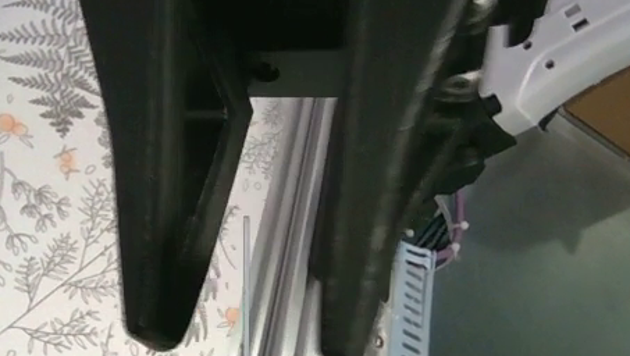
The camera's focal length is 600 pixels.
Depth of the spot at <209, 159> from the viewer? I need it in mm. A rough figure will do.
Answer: 128
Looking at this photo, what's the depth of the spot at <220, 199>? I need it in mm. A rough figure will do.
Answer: 129
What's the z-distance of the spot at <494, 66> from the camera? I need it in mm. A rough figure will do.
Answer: 397
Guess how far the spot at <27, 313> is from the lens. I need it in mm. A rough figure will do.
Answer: 319
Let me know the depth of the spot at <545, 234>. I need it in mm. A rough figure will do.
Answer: 668
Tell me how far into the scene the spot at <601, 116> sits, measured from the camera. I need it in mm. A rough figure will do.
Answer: 829
